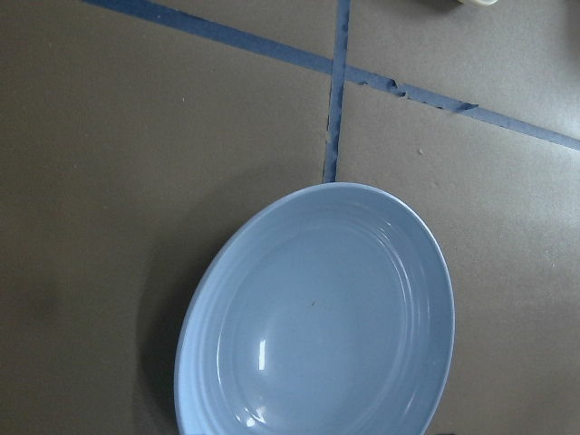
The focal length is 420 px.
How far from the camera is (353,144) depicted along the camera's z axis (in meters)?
0.283

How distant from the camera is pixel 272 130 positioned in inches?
9.91

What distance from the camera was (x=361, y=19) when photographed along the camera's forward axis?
28.1 cm

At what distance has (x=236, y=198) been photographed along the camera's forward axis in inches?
9.53

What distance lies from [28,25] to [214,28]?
8.9cm

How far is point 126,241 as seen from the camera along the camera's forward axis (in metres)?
0.213

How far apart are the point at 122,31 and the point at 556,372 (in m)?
0.488

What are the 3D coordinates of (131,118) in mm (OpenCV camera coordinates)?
(-80, -51, 212)

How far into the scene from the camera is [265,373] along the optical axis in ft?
0.827

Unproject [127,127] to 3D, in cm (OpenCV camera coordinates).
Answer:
(-8.2, -4.6, 21.1)

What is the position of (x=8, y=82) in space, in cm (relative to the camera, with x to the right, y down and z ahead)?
(-12.4, -6.1, 18.5)

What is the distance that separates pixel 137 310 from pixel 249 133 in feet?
0.376

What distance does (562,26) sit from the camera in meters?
0.406

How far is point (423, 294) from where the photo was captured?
30.7cm

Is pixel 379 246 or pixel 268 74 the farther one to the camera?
pixel 379 246

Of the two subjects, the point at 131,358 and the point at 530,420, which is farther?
the point at 530,420

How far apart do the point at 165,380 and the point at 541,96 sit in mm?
399

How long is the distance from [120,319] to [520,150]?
35.6 cm

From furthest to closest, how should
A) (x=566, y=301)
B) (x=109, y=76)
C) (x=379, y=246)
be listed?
1. (x=566, y=301)
2. (x=379, y=246)
3. (x=109, y=76)

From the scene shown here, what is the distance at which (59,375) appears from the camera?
0.657 ft

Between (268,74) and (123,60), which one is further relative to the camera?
(268,74)

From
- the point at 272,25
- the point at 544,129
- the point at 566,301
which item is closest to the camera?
the point at 272,25

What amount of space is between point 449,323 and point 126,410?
8.65 inches
